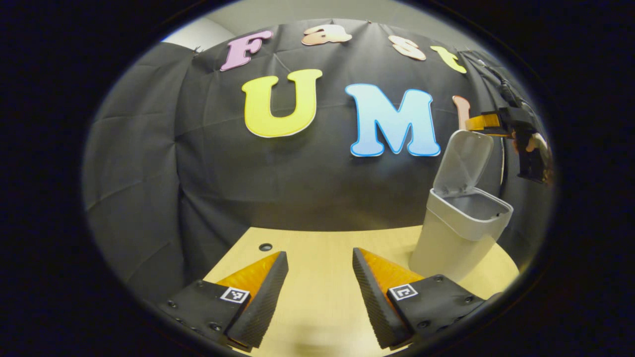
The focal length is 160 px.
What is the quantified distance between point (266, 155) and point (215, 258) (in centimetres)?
90.2

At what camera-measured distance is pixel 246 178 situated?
0.63m

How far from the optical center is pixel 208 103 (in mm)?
558

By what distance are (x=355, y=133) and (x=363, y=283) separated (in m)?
0.55

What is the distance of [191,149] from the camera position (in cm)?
62.7

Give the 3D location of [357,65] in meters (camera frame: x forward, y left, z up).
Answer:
(0.464, -0.164, 0.548)

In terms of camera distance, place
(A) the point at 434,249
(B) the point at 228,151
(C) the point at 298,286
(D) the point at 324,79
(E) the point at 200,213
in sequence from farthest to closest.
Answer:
(E) the point at 200,213 > (B) the point at 228,151 > (D) the point at 324,79 > (C) the point at 298,286 > (A) the point at 434,249

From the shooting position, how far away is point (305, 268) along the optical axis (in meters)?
0.46

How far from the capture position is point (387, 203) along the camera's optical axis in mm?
599

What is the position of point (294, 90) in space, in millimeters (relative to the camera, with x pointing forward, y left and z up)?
(522, 91, 412)

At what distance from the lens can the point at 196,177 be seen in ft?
2.18

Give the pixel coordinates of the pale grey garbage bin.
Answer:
(454,233)

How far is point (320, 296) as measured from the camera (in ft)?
1.11

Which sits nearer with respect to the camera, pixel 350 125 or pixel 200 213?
pixel 350 125

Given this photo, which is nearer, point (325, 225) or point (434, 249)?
point (434, 249)

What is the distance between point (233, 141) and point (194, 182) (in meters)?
0.37

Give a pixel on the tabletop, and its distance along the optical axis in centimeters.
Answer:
(317, 277), 41.6 centimeters

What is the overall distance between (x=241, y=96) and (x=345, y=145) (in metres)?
0.51

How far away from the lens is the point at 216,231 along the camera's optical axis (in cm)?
73.9
